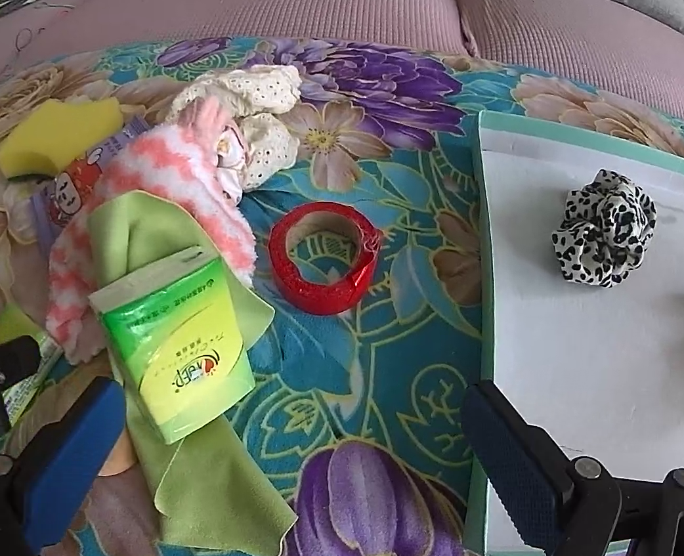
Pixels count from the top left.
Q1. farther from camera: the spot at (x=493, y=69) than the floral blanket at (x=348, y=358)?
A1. yes

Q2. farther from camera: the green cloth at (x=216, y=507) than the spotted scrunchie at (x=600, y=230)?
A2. no

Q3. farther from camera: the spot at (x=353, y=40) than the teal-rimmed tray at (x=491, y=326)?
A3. yes

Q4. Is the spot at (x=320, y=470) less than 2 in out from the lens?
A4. no

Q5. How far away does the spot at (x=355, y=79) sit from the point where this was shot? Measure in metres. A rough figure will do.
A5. Approximately 0.29 m.

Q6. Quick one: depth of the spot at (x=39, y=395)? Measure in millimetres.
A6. Estimated at 159 mm.

